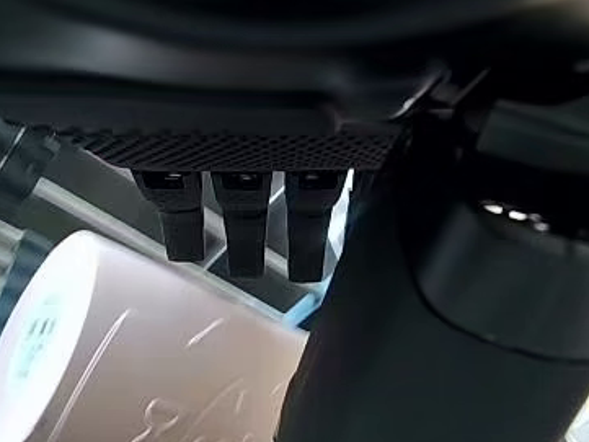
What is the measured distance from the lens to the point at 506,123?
0.190 feet

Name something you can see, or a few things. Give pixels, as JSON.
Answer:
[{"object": "pink mug", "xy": [142, 380]}]

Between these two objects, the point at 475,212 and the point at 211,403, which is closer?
the point at 475,212

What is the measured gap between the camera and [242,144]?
0.087 meters

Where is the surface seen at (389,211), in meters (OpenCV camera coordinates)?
(0.012, -0.001, 0.063)

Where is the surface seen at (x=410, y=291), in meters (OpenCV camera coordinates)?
(0.014, 0.009, 0.060)

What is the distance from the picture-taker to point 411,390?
64 millimetres

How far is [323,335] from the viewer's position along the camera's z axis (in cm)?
7.1

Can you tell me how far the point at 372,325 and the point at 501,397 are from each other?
18mm

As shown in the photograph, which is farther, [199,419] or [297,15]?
[199,419]

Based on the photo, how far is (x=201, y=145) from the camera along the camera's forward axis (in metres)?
0.087

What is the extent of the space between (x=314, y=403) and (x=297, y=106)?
0.141ft

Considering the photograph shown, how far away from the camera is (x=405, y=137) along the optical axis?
0.067m

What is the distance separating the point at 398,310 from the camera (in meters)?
0.062

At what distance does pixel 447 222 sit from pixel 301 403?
0.037 metres

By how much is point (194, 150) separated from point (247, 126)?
0.025 m

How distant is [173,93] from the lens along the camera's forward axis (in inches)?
2.38
